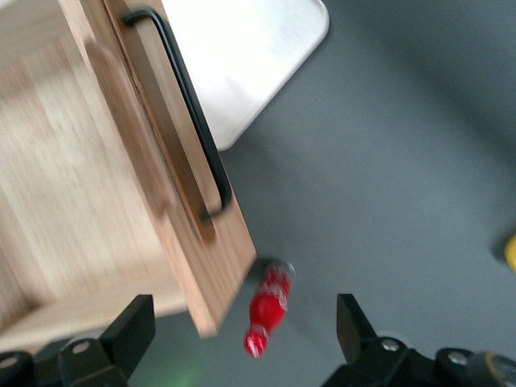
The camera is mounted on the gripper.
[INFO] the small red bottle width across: 5 centimeters
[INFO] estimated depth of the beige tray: 47 centimeters
